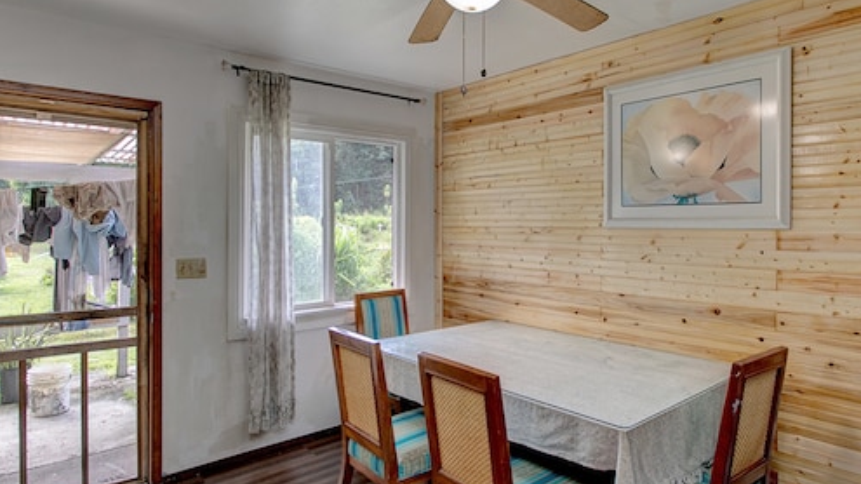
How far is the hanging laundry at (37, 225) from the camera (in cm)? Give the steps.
Edges: (22, 217), (60, 217)
Actual size: about 22.5 cm
Apparent size = 60 - 22 = 38 px
Focal length: about 540 px
Distance = focal length * actual size / apparent size = 540 * 22.5 / 38 = 319.7 cm
